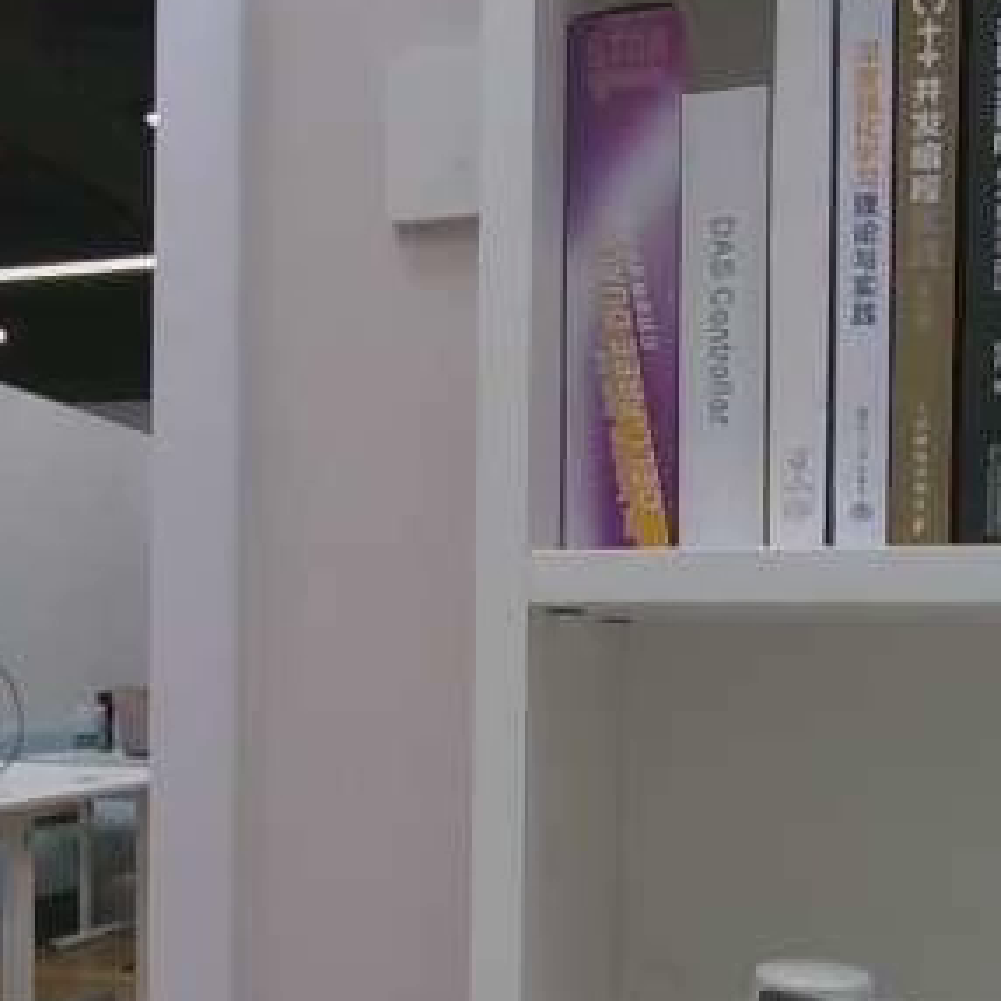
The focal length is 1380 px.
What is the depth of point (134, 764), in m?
3.91
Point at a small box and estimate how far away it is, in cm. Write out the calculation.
Location: (624, 61)
Opposite edges: (569, 277), (677, 278)
Apparent size = √((677 − 569)² + (278 − 277)²) = 108 px
Real size ≈ 3.9 cm
Depth = focal length × real size ÷ apparent size = 1380 × 3.9 ÷ 108 = 49.8 cm
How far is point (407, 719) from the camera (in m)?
0.72
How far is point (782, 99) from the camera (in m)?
0.48
